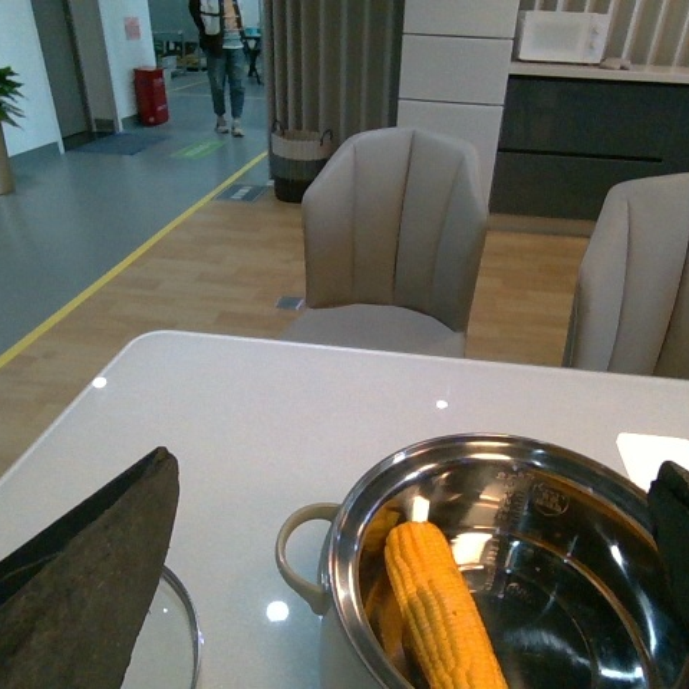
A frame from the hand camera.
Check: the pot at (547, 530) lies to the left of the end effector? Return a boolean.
false

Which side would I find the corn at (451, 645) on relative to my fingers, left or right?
right

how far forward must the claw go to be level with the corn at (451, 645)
about 5.1 in

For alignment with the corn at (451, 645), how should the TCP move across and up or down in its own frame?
right by 1.8 in; down by 9.9 in

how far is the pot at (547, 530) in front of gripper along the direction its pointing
about 9.0 in

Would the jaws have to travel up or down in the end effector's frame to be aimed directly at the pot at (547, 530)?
down

